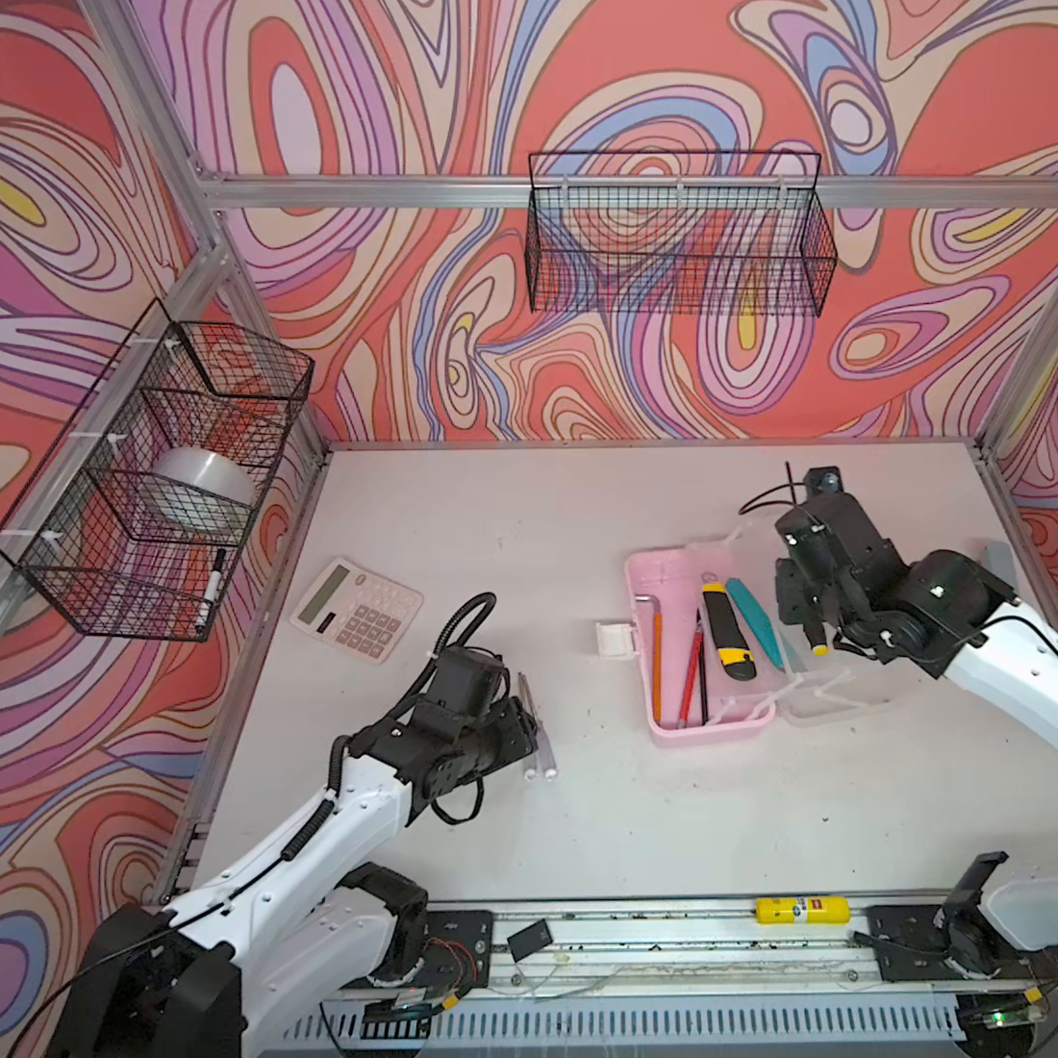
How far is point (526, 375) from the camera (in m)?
1.180
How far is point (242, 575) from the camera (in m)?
1.048
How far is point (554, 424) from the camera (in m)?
1.255
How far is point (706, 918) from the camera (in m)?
0.778
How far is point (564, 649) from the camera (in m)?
0.978
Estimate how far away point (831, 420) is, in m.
1.249
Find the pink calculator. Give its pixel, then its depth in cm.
(352, 606), 99.9 cm
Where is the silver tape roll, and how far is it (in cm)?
(197, 475), 75.0 cm
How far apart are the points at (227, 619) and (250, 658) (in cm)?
7.0
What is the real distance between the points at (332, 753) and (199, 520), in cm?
33.0
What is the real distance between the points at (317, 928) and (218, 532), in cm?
40.9
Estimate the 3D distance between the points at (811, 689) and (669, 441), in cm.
57.6
